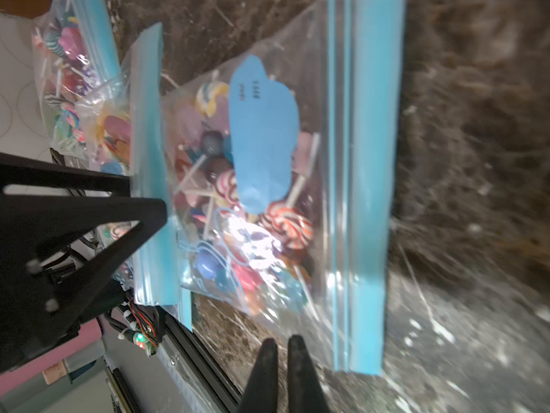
Need the closer of point <255, 75> and point <323, 266> to the camera. Answer: Point <255, 75>
what is distance of point <256, 393> to the camera
[cm] Answer: Approximately 6.7 centimetres
Tell me the distance between the camera and point <535, 11>. [cm] Answer: Approximately 6.7 centimetres
How much distance separates the camera from point <339, 363> (cm)? Answer: Approximately 13.1 centimetres
How far is point <373, 87> from me, looking through this camera (cm)? Answer: Approximately 8.7 centimetres
i need the depth for point <533, 255>
[cm] Answer: Approximately 7.9 centimetres
